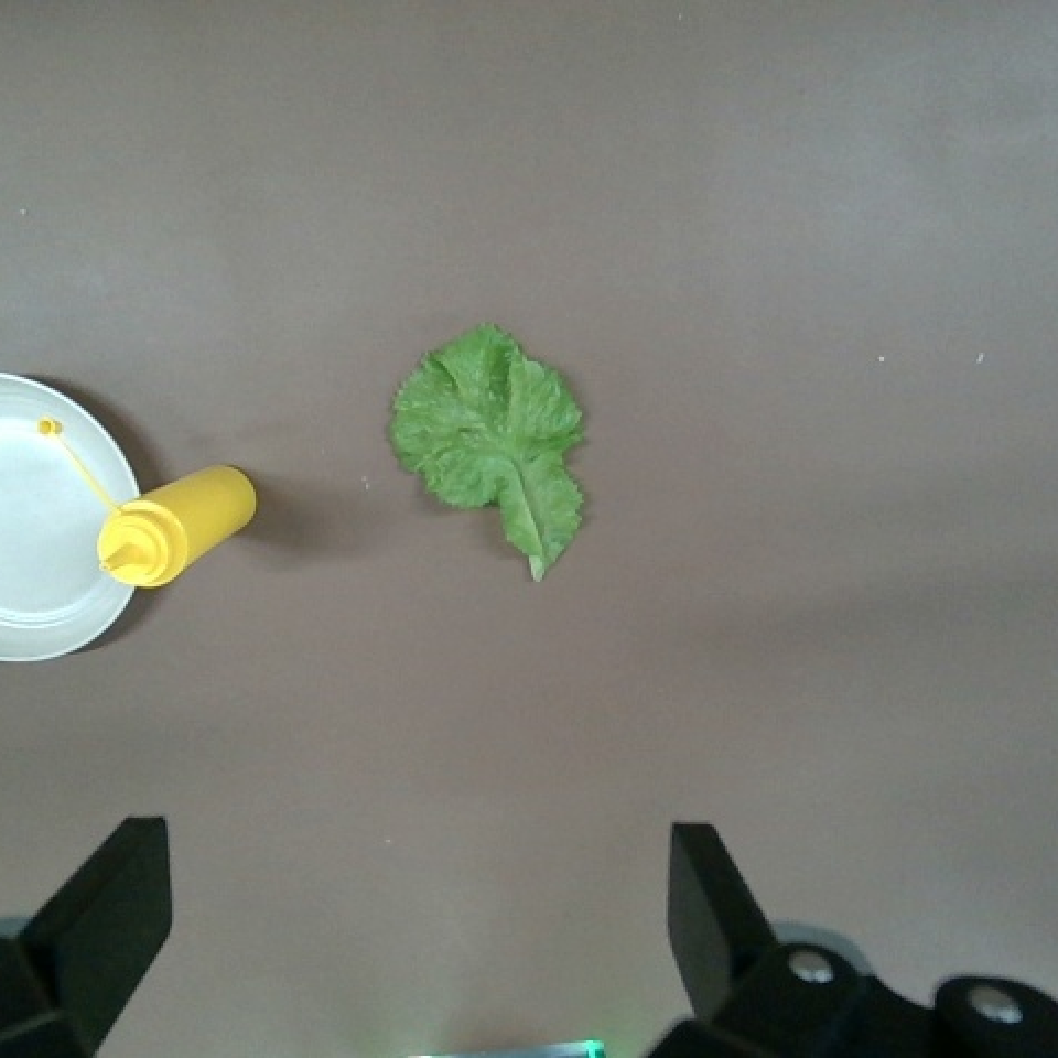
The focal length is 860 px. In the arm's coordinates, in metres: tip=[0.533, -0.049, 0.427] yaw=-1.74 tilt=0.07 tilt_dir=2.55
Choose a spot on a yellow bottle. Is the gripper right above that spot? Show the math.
Yellow bottle: at (166, 527)
Where the gripper would land: (479, 507)
Error right in the picture ~ -0.160 m
Error up in the picture ~ 0.012 m, ignoring height (the point only appears below the landing spot because of the viewpoint)
Picture right, in the arm's axes = (cos(yaw), sin(yaw)) = (cos(-1.74), sin(-1.74)) = (-0.168, -0.986)
Picture up, in the arm's axes = (-sin(yaw), cos(yaw)) = (0.986, -0.168)
Move = error right * picture right + error up * picture up = -0.160 * (-0.168, -0.986) + 0.012 * (0.986, -0.168) = (0.039, 0.156) m
Target = tip + move = (0.533, -0.049) + (0.039, 0.156) = (0.572, 0.107) m
Length of the move = sqrt(0.039**2 + 0.156**2) = 0.161 m
Lined up (within 0.02 m)? 0.161 >= 0.02, so no
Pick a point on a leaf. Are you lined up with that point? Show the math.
Leaf: at (486, 424)
Where the gripper would land: (479, 507)
Error right in the picture ~ 0.005 m
Error up in the picture ~ 0.058 m
Picture right, in the arm's axes = (cos(yaw), sin(yaw)) = (cos(-1.74), sin(-1.74)) = (-0.168, -0.986)
Picture up, in the arm's axes = (-sin(yaw), cos(yaw)) = (0.986, -0.168)
Move = error right * picture right + error up * picture up = 0.005 * (-0.168, -0.986) + 0.058 * (0.986, -0.168) = (0.056, -0.015) m
Target = tip + move = (0.533, -0.049) + (0.056, -0.015) = (0.589, -0.064) m
Length of the move = sqrt(0.056**2 + (-0.015)**2) = 0.058 m
Lined up (within 0.02 m)? 0.058 >= 0.02, so no
